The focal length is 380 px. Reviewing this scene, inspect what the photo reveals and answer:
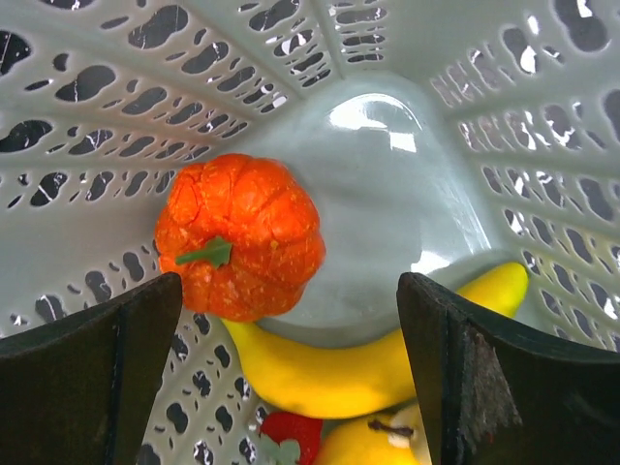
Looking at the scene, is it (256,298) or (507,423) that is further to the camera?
(256,298)

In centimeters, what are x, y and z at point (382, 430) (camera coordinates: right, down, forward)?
(3.5, 9.6, 18.6)

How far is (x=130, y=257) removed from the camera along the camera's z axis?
0.170m

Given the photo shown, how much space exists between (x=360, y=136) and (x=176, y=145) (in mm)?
87

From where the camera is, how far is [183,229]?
16.5cm

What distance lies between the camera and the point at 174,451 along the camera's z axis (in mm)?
162

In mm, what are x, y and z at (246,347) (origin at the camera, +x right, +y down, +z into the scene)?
(-33, 58, 198)

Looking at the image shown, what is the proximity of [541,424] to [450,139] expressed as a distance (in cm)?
14.5

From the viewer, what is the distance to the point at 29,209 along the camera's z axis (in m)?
0.121

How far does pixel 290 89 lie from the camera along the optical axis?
6.44 inches

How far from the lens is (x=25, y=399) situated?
2.45 inches

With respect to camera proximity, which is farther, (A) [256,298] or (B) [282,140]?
(B) [282,140]

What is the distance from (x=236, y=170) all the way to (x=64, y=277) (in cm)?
7.7

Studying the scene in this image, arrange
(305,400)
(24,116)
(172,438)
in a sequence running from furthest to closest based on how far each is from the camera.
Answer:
(305,400), (172,438), (24,116)

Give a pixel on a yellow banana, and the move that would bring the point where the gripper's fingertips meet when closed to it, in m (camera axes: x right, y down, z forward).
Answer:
(358, 368), offset (0.032, 0.049, 0.039)

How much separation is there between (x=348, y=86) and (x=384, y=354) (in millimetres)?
131

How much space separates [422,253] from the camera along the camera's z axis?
20.0cm

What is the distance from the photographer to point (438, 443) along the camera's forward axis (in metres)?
0.107
